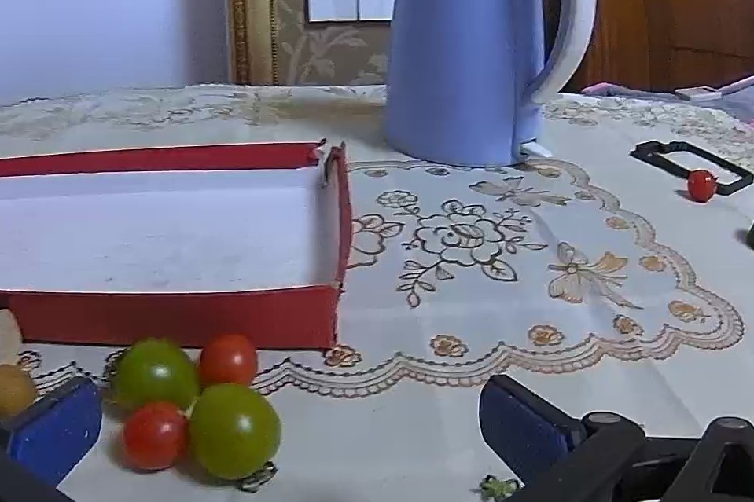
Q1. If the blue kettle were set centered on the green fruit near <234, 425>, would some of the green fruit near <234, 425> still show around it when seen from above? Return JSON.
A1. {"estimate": "no"}

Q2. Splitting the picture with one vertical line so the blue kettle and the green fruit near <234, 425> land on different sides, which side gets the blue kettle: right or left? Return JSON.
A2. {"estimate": "right"}

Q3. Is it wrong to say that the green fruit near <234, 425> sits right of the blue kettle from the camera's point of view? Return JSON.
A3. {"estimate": "yes"}

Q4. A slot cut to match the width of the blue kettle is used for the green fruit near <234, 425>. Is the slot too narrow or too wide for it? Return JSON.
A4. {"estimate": "too wide"}

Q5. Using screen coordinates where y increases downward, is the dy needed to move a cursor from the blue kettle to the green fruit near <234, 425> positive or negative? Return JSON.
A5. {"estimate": "positive"}

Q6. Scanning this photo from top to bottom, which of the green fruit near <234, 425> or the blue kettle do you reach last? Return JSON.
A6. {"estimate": "the green fruit"}

